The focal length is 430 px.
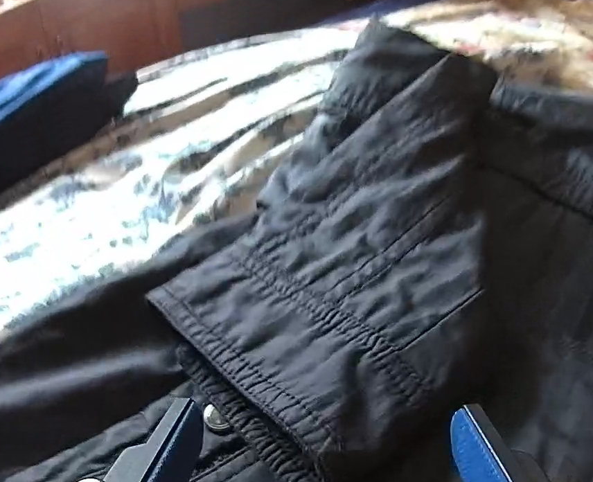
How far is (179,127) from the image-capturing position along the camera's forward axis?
429 mm

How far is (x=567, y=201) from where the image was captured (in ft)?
0.806

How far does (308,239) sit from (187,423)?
10.8 cm

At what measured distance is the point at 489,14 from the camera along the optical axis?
3.091 ft

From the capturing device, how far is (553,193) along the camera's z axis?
0.254m

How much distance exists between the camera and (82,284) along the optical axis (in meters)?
0.225

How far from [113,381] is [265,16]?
4.680 ft

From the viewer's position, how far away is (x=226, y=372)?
139 mm

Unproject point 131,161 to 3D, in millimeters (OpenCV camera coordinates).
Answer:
(-151, -75, 368)

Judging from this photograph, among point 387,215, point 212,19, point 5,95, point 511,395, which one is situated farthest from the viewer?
point 212,19

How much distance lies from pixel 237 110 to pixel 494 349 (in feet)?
1.212

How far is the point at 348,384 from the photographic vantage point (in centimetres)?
12.5

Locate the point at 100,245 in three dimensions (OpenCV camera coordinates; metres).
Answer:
(-0.132, 0.000, 0.267)

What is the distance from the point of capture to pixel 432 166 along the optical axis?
20.9cm

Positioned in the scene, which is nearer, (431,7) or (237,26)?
(431,7)

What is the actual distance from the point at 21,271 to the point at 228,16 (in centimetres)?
121.8

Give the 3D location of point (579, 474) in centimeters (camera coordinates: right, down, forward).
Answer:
(9.5, 7.6, 10.4)

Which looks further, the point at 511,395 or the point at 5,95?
the point at 5,95

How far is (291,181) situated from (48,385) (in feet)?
0.563

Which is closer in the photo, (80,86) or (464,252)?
(464,252)

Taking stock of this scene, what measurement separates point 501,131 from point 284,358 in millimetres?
276

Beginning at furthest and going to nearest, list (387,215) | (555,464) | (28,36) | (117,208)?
(28,36), (117,208), (387,215), (555,464)

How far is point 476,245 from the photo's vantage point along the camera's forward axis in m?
0.172
